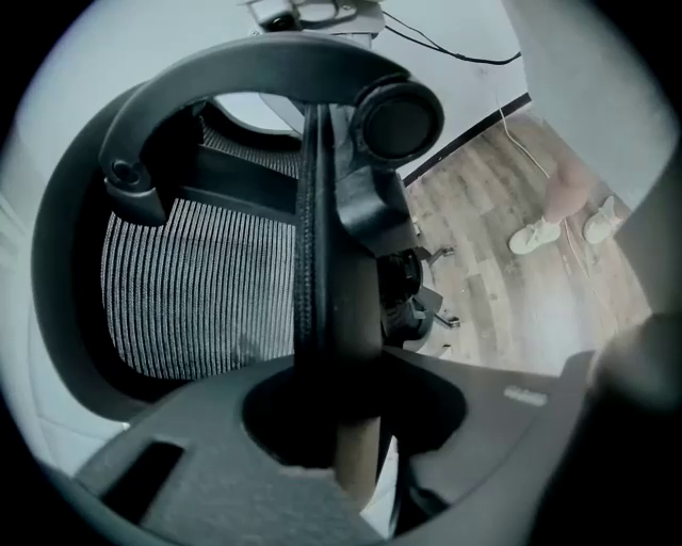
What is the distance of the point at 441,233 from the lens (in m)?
0.956

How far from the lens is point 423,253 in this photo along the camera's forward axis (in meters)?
0.283

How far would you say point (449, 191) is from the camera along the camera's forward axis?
90.9 centimetres

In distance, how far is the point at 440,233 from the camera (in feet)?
3.156

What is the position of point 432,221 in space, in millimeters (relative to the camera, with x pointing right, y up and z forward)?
(607, 347, 1010)

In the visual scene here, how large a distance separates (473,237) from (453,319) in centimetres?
50.6

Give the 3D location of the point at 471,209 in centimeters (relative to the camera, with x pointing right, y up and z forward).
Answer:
(77.5, 37.8, 79.8)

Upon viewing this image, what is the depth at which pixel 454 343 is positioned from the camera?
2.726 feet

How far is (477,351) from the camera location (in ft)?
2.342

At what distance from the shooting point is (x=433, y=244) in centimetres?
100.2

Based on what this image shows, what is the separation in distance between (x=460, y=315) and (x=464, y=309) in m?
0.038

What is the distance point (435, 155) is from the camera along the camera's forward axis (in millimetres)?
925

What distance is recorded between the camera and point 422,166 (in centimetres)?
103.2

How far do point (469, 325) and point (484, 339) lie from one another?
11.9 cm

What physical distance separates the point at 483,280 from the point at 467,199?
1.666 ft

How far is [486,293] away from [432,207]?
2.192ft

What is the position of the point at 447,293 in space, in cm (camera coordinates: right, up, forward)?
(64.0, -14.1, 90.3)
